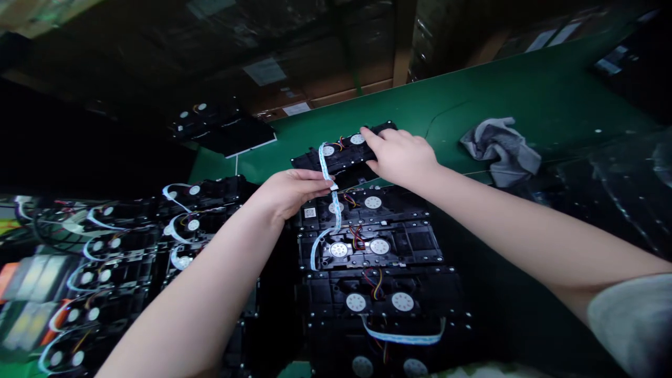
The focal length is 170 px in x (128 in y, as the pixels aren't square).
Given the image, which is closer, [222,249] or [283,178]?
[222,249]

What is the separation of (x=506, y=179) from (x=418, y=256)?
310 mm

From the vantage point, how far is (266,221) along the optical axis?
0.188 metres

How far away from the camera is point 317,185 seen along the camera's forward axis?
21.6cm

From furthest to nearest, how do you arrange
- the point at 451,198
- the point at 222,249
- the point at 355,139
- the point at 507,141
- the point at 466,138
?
the point at 466,138 > the point at 507,141 > the point at 355,139 > the point at 451,198 > the point at 222,249

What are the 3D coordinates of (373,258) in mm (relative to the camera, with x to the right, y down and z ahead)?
(45, 135, 243)

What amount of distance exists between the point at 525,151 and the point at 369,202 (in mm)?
355

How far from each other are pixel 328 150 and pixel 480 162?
1.168ft

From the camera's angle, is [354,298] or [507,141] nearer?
[354,298]

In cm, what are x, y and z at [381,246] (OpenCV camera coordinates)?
(5.1, 9.9, 21.7)

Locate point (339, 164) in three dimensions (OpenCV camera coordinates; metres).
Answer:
(-0.006, -0.056, 0.289)

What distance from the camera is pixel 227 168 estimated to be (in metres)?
0.569

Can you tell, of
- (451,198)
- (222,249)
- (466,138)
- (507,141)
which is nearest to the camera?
(222,249)

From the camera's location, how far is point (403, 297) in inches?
7.67

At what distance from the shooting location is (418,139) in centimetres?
22.3

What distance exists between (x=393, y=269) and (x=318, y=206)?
0.166m

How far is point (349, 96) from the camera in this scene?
586 mm

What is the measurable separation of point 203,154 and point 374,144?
2.206 feet

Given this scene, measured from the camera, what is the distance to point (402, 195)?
258 mm

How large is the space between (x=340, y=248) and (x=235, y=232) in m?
0.131

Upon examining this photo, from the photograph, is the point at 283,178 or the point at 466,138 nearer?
the point at 283,178

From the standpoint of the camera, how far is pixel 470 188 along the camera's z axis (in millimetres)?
184

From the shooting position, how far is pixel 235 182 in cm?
33.5
